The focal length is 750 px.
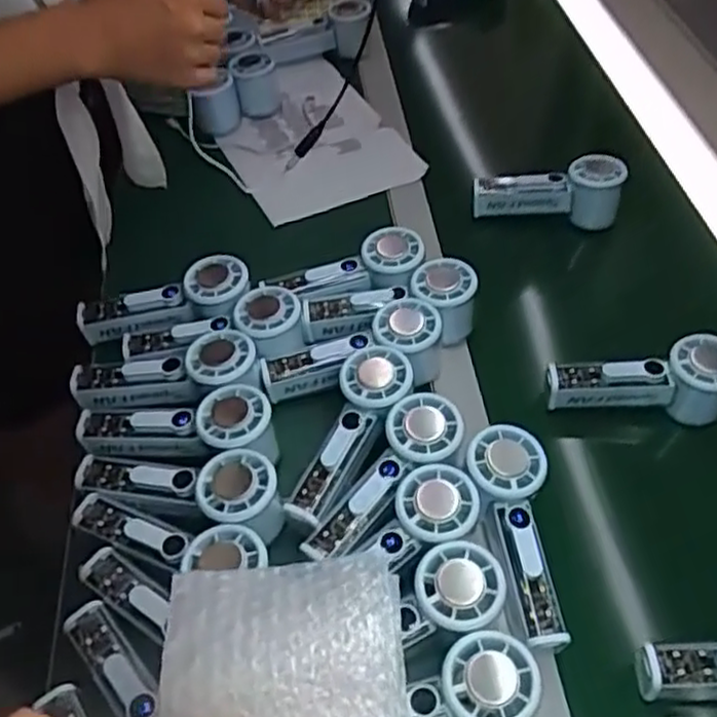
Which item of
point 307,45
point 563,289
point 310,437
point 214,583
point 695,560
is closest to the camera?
point 214,583

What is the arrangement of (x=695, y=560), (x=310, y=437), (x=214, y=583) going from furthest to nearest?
(x=695, y=560) > (x=310, y=437) > (x=214, y=583)

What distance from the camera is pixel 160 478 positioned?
0.549 metres

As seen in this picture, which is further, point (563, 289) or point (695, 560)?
point (563, 289)

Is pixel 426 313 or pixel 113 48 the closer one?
pixel 113 48

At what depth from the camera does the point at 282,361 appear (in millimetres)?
631

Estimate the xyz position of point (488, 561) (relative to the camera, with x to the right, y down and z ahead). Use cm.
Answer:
(8.5, 13.3, 48.8)

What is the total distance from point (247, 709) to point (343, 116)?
0.697m

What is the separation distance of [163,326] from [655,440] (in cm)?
45.5

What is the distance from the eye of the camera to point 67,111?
60.1 cm

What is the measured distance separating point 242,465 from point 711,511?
1.672ft

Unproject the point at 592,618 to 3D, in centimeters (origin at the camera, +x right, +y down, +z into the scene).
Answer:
(23.4, 26.0, 74.7)

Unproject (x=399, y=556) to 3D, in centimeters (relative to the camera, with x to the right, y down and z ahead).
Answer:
(2.8, 13.5, 50.9)

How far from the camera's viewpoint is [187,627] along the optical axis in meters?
0.411

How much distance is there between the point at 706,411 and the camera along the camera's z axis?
629 mm

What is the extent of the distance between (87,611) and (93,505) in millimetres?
79

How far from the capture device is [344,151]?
0.863m

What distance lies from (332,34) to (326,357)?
0.538m

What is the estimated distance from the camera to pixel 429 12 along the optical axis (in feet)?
3.760

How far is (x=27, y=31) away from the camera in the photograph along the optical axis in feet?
1.661

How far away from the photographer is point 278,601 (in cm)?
41.5

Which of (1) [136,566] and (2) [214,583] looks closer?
(2) [214,583]

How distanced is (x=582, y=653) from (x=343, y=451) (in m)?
0.373
